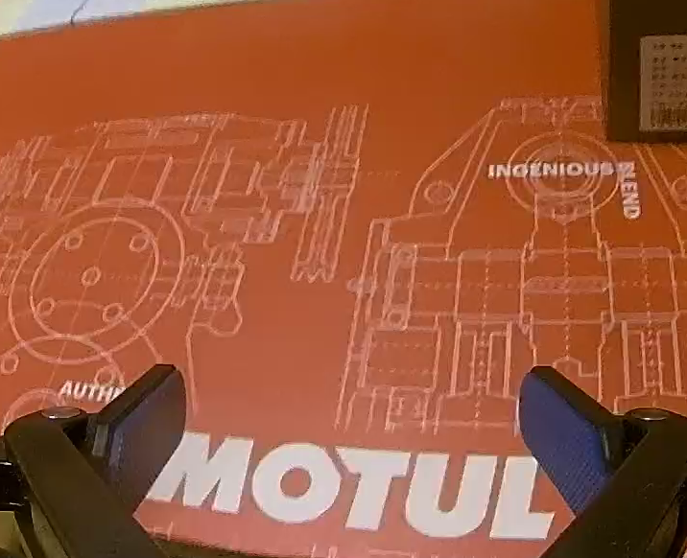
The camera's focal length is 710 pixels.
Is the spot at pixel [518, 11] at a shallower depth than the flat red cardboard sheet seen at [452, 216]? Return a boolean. false
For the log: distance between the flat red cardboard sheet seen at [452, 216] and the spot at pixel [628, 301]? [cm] ~10.2 centimetres
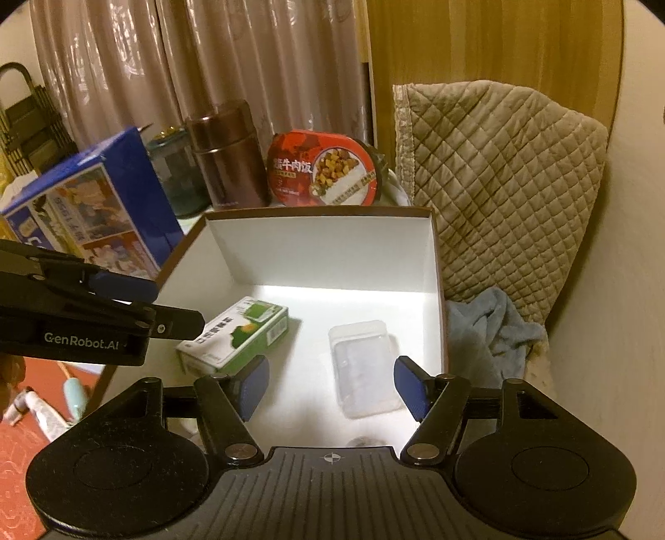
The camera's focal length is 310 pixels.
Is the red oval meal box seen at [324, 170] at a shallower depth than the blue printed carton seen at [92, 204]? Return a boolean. false
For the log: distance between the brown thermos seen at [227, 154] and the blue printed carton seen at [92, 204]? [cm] ~21.8 centimetres
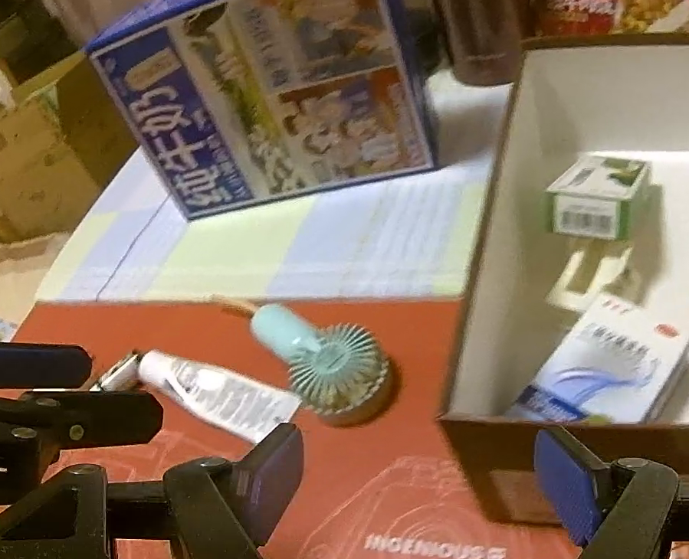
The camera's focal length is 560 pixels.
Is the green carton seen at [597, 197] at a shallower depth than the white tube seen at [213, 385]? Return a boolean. true
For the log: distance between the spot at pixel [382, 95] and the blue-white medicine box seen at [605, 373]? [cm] ~30.3 centimetres
